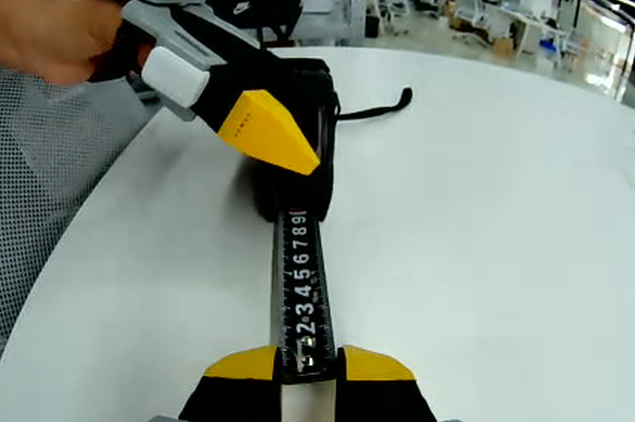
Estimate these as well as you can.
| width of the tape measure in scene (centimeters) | 2.1 |
